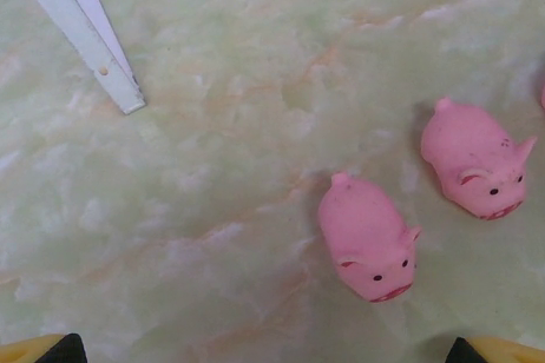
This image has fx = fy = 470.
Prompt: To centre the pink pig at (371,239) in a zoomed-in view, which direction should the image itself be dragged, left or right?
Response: left

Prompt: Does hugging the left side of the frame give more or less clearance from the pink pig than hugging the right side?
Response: more

